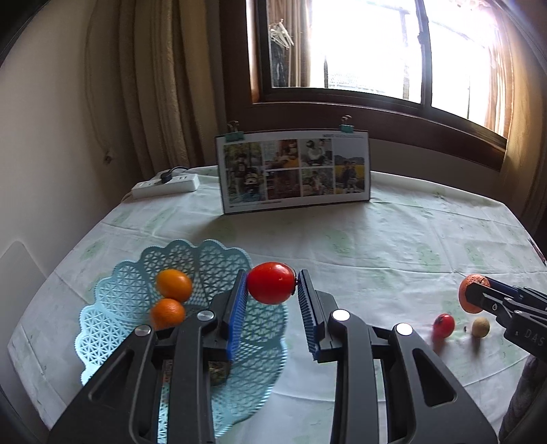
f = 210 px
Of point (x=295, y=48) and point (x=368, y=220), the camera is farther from point (x=295, y=48).
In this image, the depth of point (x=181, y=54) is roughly 0.52 m.
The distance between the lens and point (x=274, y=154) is 0.36 m.
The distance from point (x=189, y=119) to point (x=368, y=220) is 0.70 m.
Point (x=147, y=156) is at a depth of 0.73 m.
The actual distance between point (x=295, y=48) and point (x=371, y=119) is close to 0.48 m.
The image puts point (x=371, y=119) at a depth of 0.63 m.
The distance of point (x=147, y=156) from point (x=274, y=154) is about 0.65 m.
